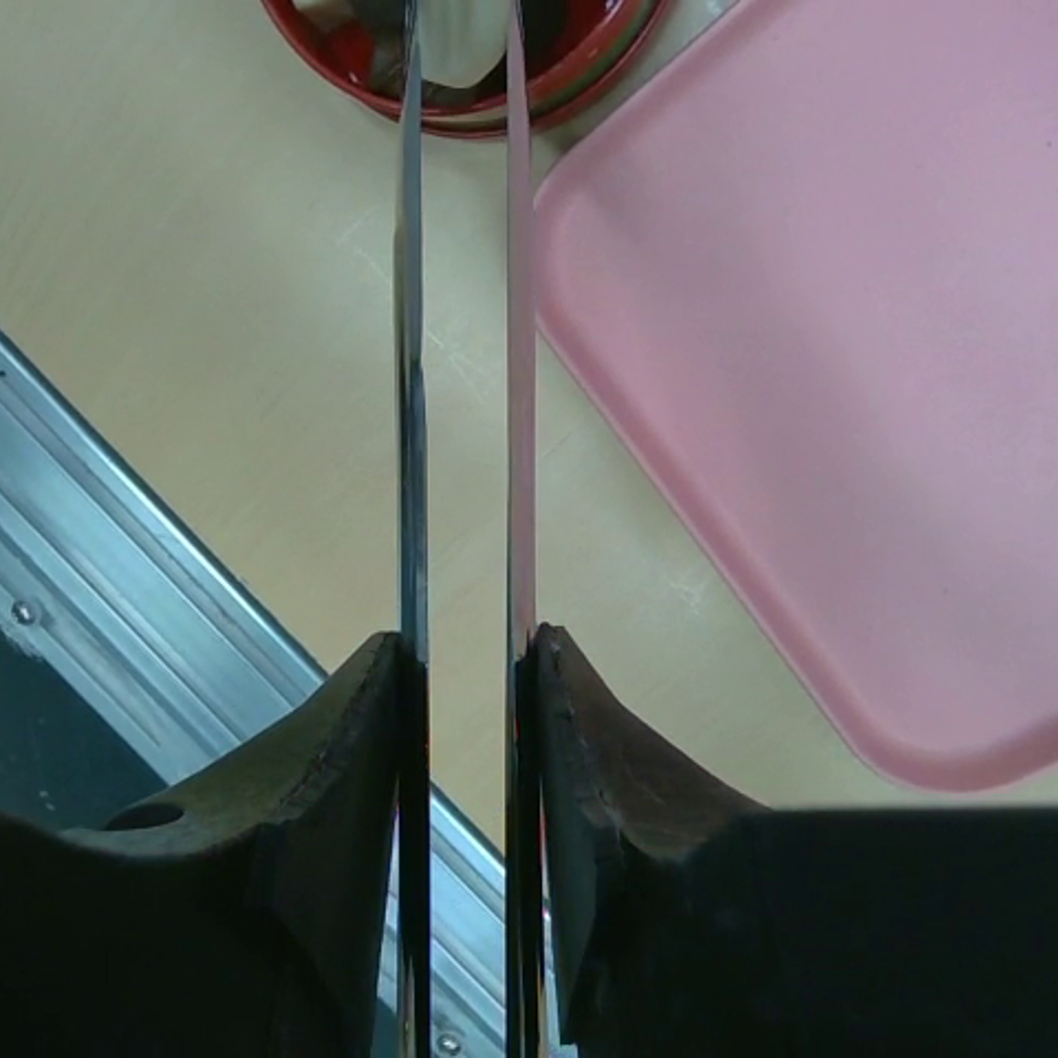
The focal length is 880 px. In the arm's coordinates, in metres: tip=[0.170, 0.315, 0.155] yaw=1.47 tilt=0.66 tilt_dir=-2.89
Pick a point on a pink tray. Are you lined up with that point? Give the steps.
Pink tray: at (873, 265)
Spot straight below the gripper: (592, 497)
Gap right in the picture ~ 0.073 m
Gap up in the picture ~ 0.067 m
Picture right, in the arm's axes = (cos(yaw), sin(yaw)) = (cos(1.47), sin(1.47)) = (0.101, 0.995)
Picture up, in the arm's axes = (-sin(yaw), cos(yaw)) = (-0.995, 0.101)
Move = gap right * picture right + gap up * picture up = 0.073 * (0.101, 0.995) + 0.067 * (-0.995, 0.101) = (-0.059, 0.079) m
New position = tip + move = (0.170, 0.315) + (-0.059, 0.079) = (0.111, 0.394) m
Length of the move = sqrt((-0.059)**2 + 0.079**2) = 0.099 m
Lined up (within 0.02 m)? 0.099 >= 0.02, so no
